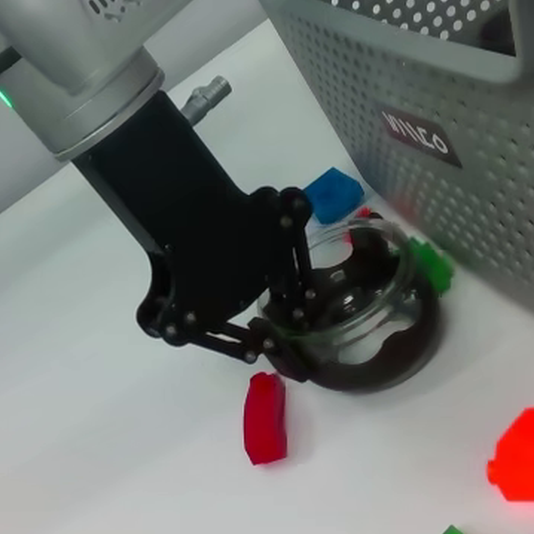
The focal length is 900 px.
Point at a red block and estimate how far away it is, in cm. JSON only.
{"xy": [527, 466], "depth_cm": 32.8}
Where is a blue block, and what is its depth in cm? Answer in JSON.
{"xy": [335, 194], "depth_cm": 53.2}
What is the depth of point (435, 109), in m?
0.328
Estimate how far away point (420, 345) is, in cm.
39.7
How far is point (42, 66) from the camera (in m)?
0.324
